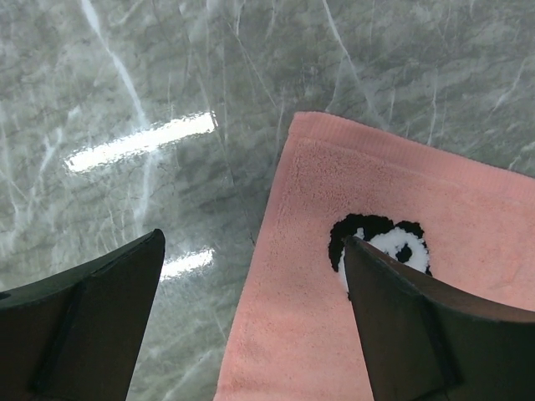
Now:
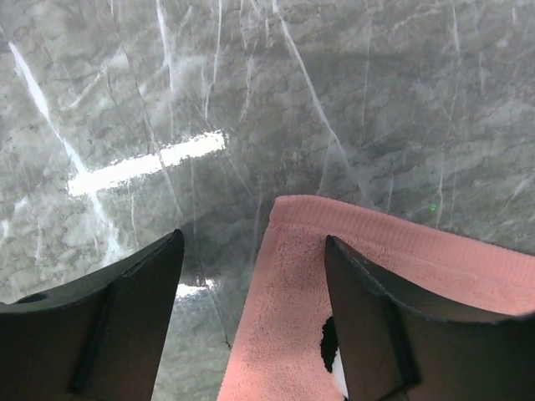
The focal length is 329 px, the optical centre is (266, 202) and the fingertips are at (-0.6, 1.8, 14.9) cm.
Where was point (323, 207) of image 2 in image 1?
[333, 124]
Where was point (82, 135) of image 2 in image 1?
[129, 49]
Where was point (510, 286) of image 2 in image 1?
[486, 194]
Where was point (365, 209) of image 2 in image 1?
[368, 126]
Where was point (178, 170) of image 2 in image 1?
[212, 82]
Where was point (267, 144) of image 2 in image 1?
[289, 59]
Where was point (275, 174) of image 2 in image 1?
[295, 86]
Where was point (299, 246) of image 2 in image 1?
[313, 159]
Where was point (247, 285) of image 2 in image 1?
[269, 187]
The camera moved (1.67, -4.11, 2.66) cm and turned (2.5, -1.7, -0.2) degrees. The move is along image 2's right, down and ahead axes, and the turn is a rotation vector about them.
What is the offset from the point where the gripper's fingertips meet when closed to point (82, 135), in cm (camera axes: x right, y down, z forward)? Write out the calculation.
Same point in image 1: (129, 49)
Lens distortion: small
Without the rotation = (129, 49) rotated by (-2.5, 1.7, 0.2) degrees = (143, 67)
Shift in y = 67 - 135 = -68 px
Pixels from centre = 67 - 202 = -135 px
Depth = (focal length * move down - pixels from centre * move ahead) / shift = (329 * (-4.11) - (-135) * 2.66) / (-68) = (-1352.19 - (-359.1)) / (-68) = -993.09 / (-68) = 14.6 cm
Right of the camera = (x - centre x) * depth / focal length = (82 - 266) * 14.6 / 329 = -8.2 cm
Down from the camera = (y - centre y) * depth / focal length = (135 - 202) * 14.6 / 329 = -3.0 cm
From the fingertips = (right, down, depth) - fingertips = (-8.2, -3.0, 14.6) - (-0.6, 1.8, 14.9) = (-7.6, -4.8, -0.3) cm
Between the fingers? no
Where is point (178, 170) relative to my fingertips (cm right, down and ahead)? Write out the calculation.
Same point in image 1: (212, 82)
Lens distortion: small
Without the rotation = (212, 82) rotated by (-2.5, 1.7, 0.2) degrees = (223, 98)
Shift in y = 98 - 170 = -72 px
Pixels from centre = 98 - 202 = -104 px
Depth = (focal length * move down - pixels from centre * move ahead) / shift = (329 * (-4.11) - (-104) * 2.66) / (-72) = (-1352.19 - (-276.64)) / (-72) = -1075.55 / (-72) = 14.9 cm
Right of the camera = (x - centre x) * depth / focal length = (178 - 266) * 14.9 / 329 = -4.0 cm
Down from the camera = (y - centre y) * depth / focal length = (170 - 202) * 14.9 / 329 = -1.4 cm
From the fingertips = (right, down, depth) - fingertips = (-4.0, -1.4, 14.9) - (-0.6, 1.8, 14.9) = (-3.4, -3.2, 0.0) cm
Between the fingers? no
